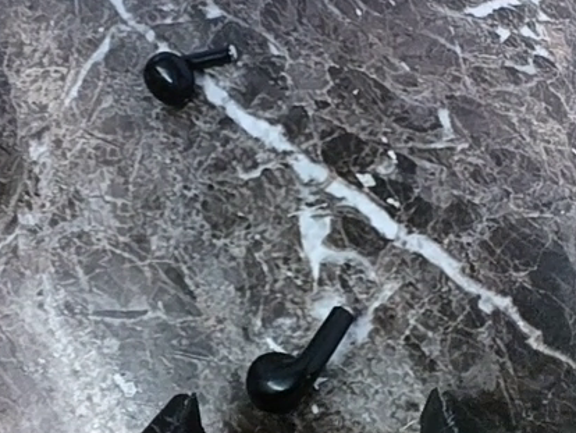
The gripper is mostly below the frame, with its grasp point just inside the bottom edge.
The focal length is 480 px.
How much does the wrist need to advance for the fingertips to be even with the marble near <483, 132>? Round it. 7 centimetres more.
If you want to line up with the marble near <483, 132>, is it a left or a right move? right
